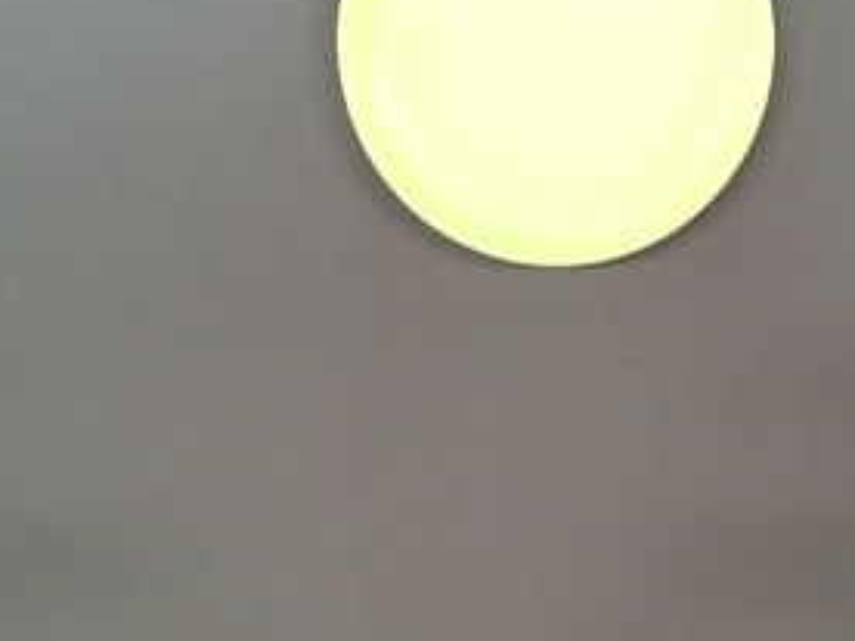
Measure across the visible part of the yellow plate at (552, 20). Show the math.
Physical span ≈ 18.3 cm
Edges: (339, 40), (772, 40)
Span in pixels = 772 - 339 = 433 px
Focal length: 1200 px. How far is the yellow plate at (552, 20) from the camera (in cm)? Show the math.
Distance = focal length · physical span / span in pixels = 1200 · 18.3 / 433 = 50.7 cm
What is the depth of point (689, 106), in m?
0.520
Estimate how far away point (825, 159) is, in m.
0.533
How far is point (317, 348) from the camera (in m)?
0.548
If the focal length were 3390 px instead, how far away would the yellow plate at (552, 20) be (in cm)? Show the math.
Distance = focal length · physical span / span in pixels = 3390 · 18.3 / 433 = 143.3 cm
